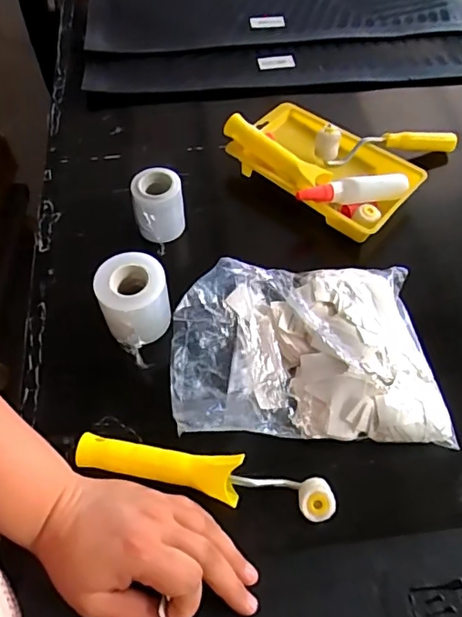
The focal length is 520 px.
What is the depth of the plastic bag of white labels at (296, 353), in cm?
45.1
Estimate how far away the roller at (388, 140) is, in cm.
60.6
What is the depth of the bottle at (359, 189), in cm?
55.3
